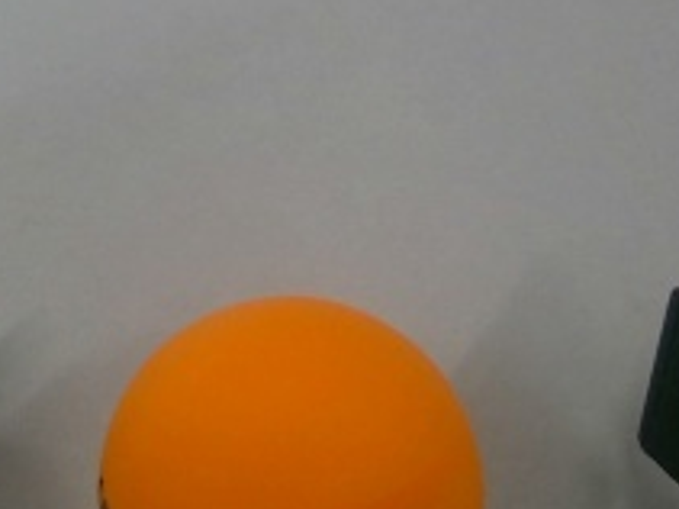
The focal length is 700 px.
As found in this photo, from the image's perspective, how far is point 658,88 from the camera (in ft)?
0.487

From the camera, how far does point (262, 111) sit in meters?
0.127

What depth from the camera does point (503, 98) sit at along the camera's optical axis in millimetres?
139

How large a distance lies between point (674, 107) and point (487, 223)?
0.050 meters

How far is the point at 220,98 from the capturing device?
4.97 inches

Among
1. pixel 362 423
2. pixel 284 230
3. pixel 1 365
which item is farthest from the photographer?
pixel 284 230

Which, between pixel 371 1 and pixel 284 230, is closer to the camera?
pixel 284 230

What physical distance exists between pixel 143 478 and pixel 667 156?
0.381ft

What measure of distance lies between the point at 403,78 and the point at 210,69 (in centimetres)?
3.6

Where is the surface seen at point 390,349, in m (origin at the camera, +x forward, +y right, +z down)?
(0.069, 0.005, 0.009)

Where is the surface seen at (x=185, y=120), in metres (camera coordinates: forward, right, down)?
(0.122, -0.027, -0.023)

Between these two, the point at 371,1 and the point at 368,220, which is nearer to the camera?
the point at 368,220

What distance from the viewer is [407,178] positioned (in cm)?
12.5

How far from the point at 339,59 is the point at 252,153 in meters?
0.028

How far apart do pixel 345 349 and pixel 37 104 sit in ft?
0.270

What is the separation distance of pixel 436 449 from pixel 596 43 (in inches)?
4.45

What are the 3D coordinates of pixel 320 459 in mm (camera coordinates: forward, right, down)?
(60, -2, 18)

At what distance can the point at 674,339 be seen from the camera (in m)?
0.090

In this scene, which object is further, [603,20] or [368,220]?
[603,20]

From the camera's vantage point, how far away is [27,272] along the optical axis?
0.333 ft

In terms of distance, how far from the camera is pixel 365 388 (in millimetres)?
64

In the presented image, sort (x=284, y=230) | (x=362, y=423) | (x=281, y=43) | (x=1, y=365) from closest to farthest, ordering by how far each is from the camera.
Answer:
(x=362, y=423) → (x=1, y=365) → (x=284, y=230) → (x=281, y=43)

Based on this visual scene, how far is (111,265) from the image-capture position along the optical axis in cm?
10.5
